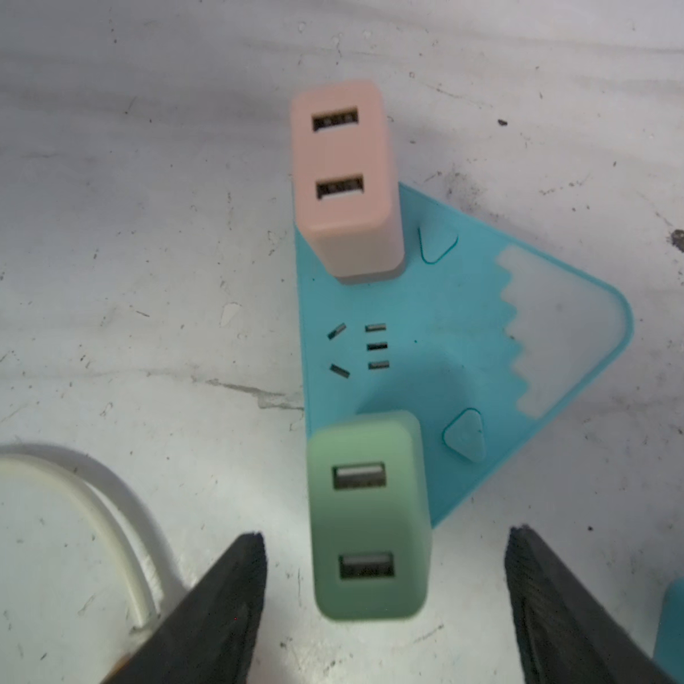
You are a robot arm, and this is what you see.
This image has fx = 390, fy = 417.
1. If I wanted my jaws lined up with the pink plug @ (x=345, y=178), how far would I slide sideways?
0.8 cm left.
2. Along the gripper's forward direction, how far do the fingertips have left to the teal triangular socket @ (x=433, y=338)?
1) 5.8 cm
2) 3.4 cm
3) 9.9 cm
1
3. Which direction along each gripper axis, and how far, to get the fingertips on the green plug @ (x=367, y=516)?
0.3 cm left, 1.4 cm up, 0.2 cm back.
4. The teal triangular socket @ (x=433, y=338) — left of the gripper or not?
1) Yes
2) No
2
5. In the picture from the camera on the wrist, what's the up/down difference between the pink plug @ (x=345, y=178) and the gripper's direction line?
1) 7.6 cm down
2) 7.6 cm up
2
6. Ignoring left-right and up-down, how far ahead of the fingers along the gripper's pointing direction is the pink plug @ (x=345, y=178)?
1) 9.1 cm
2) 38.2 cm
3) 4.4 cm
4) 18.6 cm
3
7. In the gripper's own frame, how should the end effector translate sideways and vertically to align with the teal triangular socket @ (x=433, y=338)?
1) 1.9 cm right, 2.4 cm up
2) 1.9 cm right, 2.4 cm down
1
